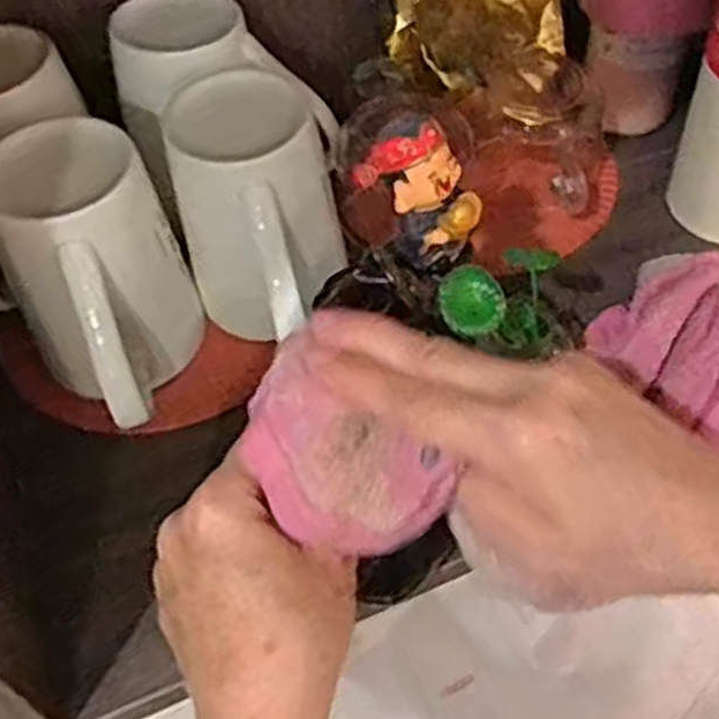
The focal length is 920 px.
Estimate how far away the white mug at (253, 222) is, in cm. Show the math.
Opposite edges: (227, 70), (280, 339)
True span ≈ 12.7 cm
Apparent span = √((280 - 227)² + (339 - 70)²) = 274 px
Depth = focal length × true span / apparent span = 920 × 12.7 / 274 = 42.6 cm
